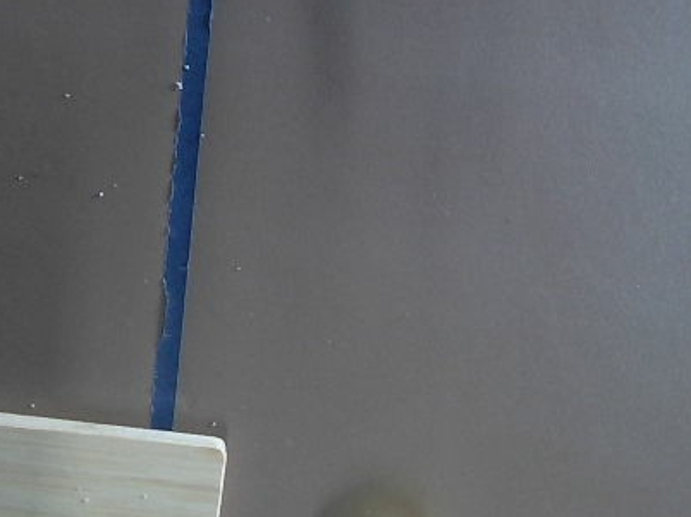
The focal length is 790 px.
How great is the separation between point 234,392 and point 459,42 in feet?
0.587

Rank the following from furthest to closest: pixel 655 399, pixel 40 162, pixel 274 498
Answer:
pixel 655 399, pixel 274 498, pixel 40 162

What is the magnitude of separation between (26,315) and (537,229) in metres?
0.224

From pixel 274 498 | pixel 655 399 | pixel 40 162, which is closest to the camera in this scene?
pixel 40 162

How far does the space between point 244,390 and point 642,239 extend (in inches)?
7.36

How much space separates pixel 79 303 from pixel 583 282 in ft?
0.721

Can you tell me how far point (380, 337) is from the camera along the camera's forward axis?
350 millimetres

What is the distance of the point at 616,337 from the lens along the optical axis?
36.6 centimetres

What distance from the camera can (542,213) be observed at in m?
0.357

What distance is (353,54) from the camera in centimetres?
34.0

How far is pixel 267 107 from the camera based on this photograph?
1.103 ft

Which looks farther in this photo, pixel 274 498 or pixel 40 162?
pixel 274 498

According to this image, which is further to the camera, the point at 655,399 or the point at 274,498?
the point at 655,399

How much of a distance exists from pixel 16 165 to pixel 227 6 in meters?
0.111

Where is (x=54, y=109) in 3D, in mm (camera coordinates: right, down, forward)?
(-122, -63, 324)

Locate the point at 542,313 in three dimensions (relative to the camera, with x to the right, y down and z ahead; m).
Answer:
(0.086, 0.024, 0.360)

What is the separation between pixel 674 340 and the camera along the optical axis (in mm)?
370

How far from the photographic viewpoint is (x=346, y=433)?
13.79 inches

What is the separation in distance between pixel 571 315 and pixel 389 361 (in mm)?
83

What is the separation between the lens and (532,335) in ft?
1.181

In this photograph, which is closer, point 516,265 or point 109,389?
point 109,389

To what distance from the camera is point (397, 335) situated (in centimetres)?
35.1

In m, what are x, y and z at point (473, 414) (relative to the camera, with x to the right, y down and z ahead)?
(0.056, 0.069, 0.358)
